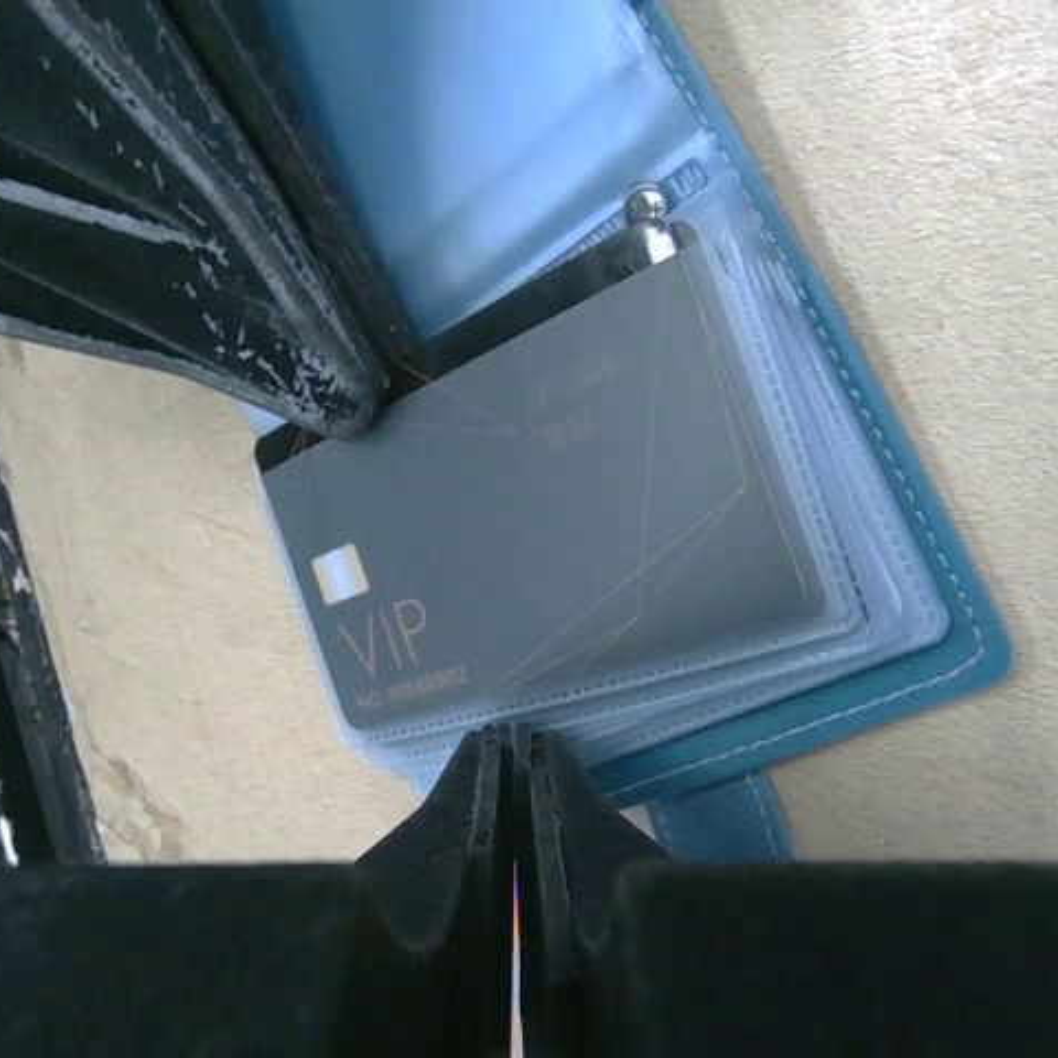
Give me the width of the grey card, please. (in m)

~0.051 metres

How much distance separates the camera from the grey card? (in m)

~0.141 metres

